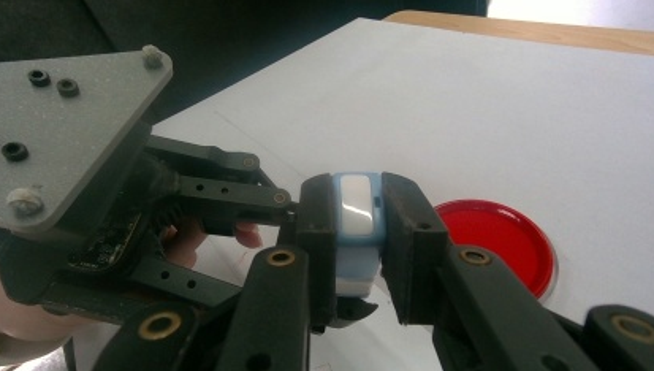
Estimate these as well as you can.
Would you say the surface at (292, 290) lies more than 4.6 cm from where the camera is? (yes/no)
yes

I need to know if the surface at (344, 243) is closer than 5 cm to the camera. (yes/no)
no

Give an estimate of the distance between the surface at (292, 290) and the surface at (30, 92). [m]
Best guess: 0.082 m.

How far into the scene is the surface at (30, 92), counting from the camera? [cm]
That's 8.4 cm.

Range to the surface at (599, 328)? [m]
Approximately 0.055 m.

